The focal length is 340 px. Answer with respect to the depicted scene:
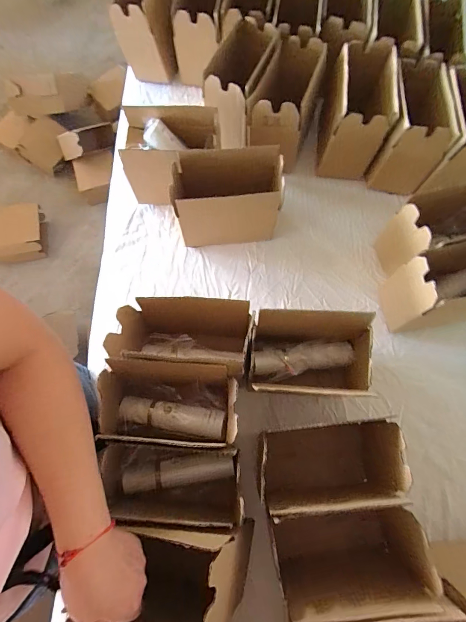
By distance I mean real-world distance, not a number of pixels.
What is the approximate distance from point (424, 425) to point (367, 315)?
10.53 inches

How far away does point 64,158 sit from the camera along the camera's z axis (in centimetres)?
144.0

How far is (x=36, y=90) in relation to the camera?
1371 mm

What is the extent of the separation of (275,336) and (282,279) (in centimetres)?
16.7

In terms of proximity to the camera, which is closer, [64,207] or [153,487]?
[153,487]

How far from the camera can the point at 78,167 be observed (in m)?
1.430

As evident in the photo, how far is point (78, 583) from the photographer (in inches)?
12.35

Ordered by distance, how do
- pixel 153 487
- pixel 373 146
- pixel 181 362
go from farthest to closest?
pixel 373 146, pixel 153 487, pixel 181 362

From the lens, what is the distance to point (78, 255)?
56.62 inches

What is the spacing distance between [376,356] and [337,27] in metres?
0.668

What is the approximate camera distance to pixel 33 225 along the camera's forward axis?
4.674ft

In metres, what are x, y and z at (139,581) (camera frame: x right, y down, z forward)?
(-0.095, 0.274, 0.340)

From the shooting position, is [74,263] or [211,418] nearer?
[211,418]

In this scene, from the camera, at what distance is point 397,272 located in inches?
23.14

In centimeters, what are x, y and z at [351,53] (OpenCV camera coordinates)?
(23.1, -50.4, 65.6)

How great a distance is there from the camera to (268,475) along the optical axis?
548mm

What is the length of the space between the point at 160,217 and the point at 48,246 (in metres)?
0.936

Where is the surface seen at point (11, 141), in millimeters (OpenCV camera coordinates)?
(-972, -743, 1470)

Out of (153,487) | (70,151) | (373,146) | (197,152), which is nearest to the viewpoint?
(153,487)

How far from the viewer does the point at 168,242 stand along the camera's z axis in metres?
0.739

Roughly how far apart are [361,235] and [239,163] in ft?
0.992

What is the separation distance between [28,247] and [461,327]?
1.521m

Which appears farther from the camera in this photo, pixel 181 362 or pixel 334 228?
pixel 334 228
